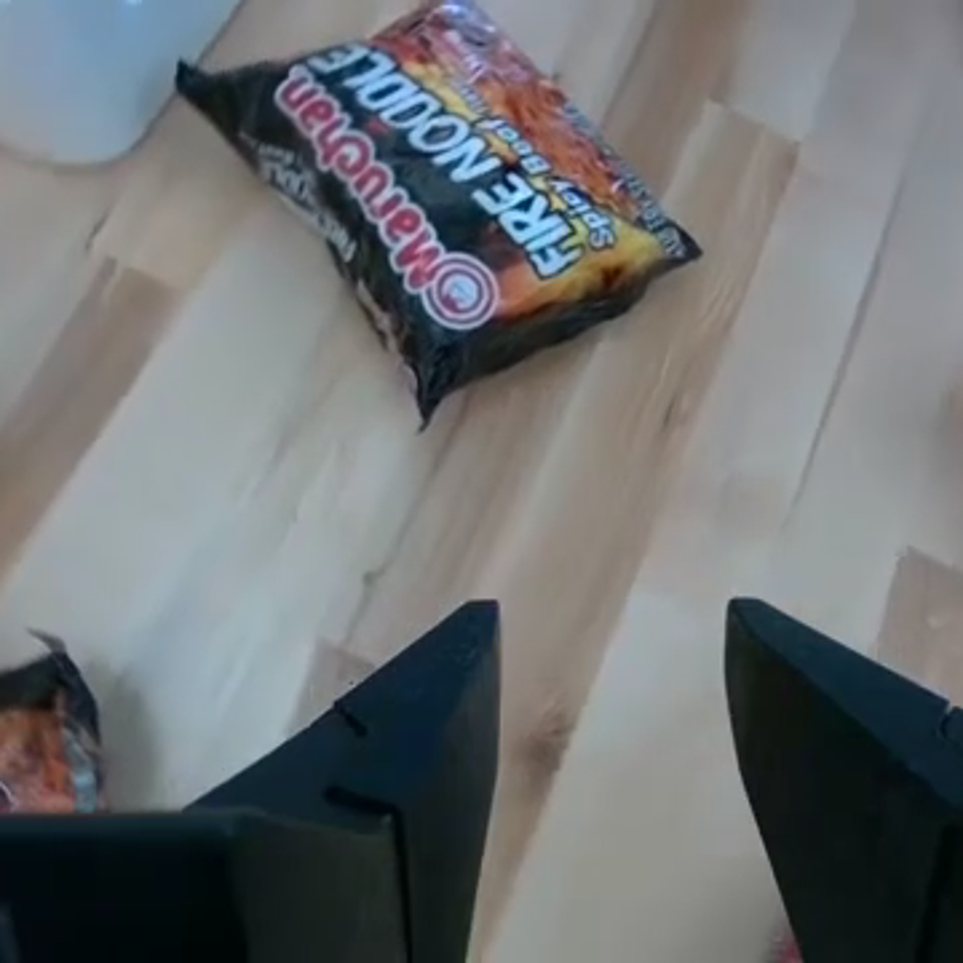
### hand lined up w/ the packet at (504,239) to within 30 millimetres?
No.

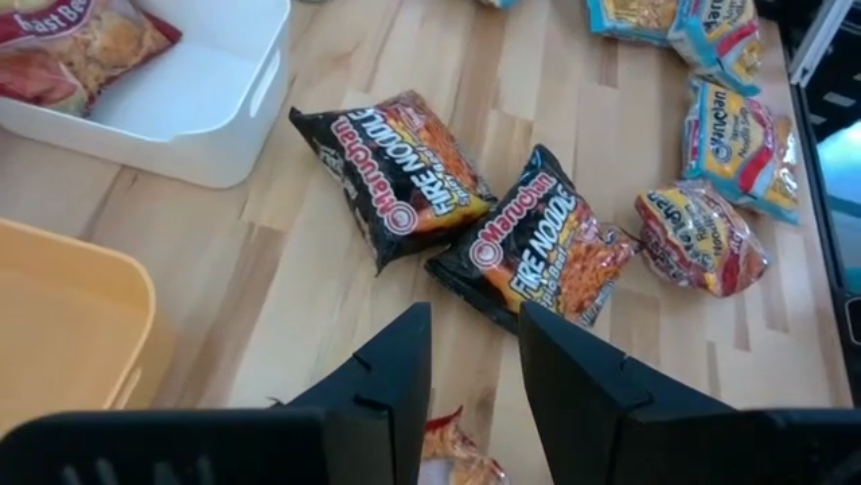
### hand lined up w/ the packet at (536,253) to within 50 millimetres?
No.

